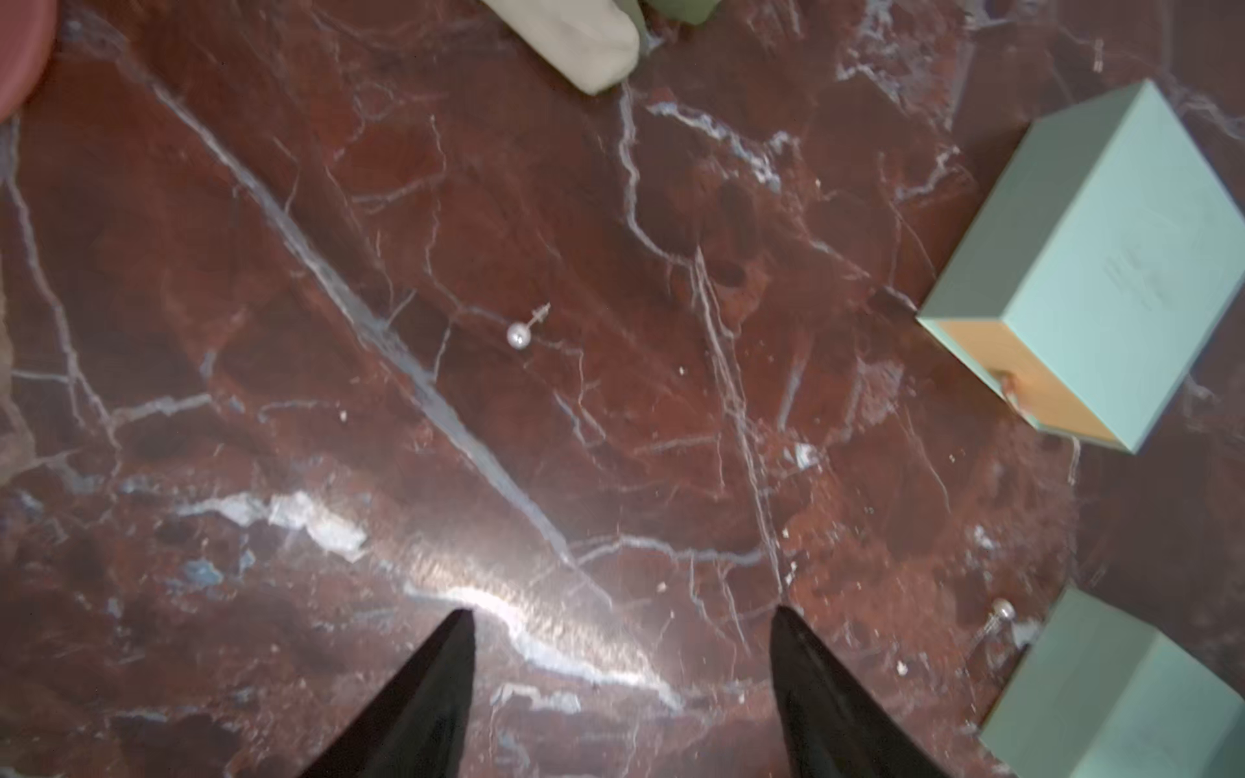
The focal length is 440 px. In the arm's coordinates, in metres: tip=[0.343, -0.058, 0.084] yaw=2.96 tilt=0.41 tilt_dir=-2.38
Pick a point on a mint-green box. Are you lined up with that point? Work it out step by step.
Mint-green box: at (1113, 706)
Where the gripper would land: (572, 503)
Gap right in the picture ~ 0.239 m
Gap up in the picture ~ -0.101 m
Picture right, in the arm's axes = (cos(yaw), sin(yaw)) = (cos(2.96), sin(2.96)) = (-0.984, 0.181)
Picture up, in the arm's axes = (-sin(yaw), cos(yaw)) = (-0.181, -0.984)
Move = gap right * picture right + gap up * picture up = 0.239 * (-0.984, 0.181) + (-0.101) * (-0.181, -0.984) = (-0.217, 0.143) m
Target = tip + move = (0.343, -0.058) + (-0.217, 0.143) = (0.126, 0.085) m
Distance to move = sqrt((-0.217)**2 + 0.143**2) = 0.260 m
Lined up (within 0.02 m)? 0.260 >= 0.02, so no
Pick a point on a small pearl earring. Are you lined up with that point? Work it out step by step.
Small pearl earring: at (521, 330)
Where the gripper would land: (572, 503)
Gap right in the picture ~ -0.017 m
Gap up in the picture ~ 0.061 m
Picture right, in the arm's axes = (cos(yaw), sin(yaw)) = (cos(2.96), sin(2.96)) = (-0.984, 0.181)
Picture up, in the arm's axes = (-sin(yaw), cos(yaw)) = (-0.181, -0.984)
Move = gap right * picture right + gap up * picture up = -0.017 * (-0.984, 0.181) + 0.061 * (-0.181, -0.984) = (0.006, -0.063) m
Target = tip + move = (0.343, -0.058) + (0.006, -0.063) = (0.349, -0.121) m
Distance to move = sqrt(0.006**2 + (-0.063)**2) = 0.063 m
Lined up (within 0.02 m)? 0.063 >= 0.02, so no
